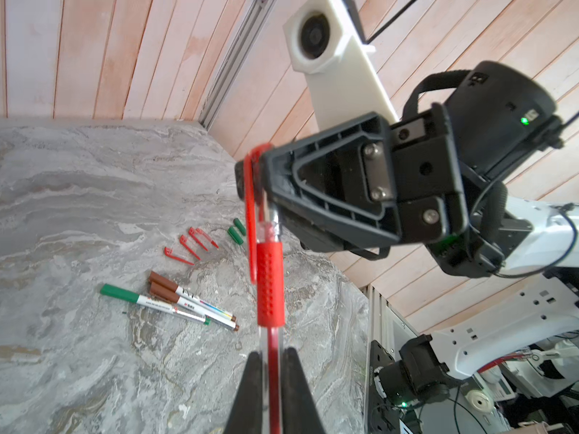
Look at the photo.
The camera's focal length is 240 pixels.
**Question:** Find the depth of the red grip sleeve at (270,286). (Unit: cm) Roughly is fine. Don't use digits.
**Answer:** nine centimetres

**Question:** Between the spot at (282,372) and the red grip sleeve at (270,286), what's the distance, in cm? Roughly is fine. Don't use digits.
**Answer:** three centimetres

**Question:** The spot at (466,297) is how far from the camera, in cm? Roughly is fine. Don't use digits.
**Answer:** seventy-three centimetres

